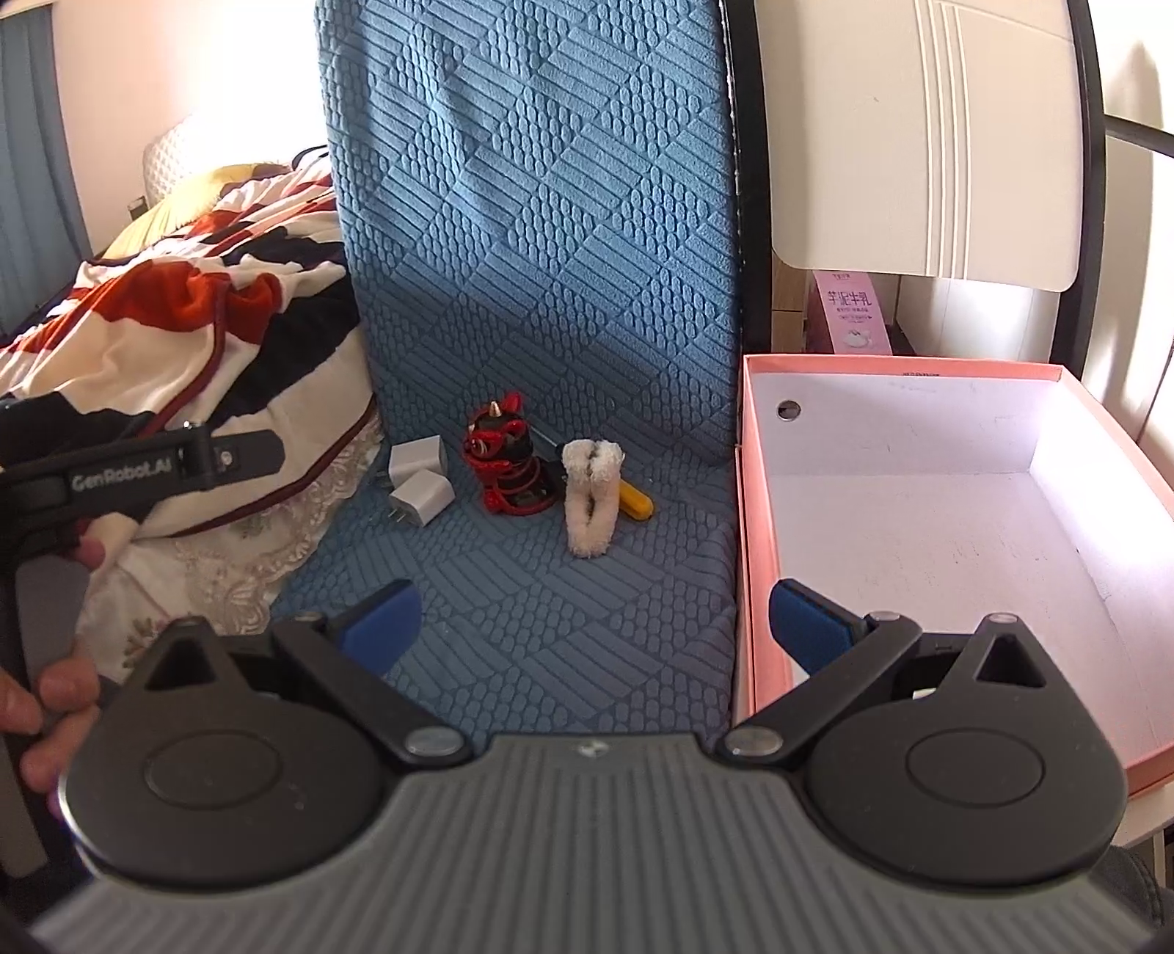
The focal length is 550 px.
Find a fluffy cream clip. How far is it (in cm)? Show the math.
Pixel: (591, 500)
Opposite edges: (592, 440), (592, 556)
Apparent size = 556 − 440 = 116 px
True size ≈ 8.8 cm
Distance = focal length × true size ÷ apparent size = 550 × 8.8 ÷ 116 = 41.7 cm
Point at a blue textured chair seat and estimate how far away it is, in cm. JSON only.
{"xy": [558, 624], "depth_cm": 35.9}
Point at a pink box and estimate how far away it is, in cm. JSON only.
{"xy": [764, 514], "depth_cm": 26.9}
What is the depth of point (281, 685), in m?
0.074
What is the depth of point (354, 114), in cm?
38.6
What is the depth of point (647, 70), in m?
0.328
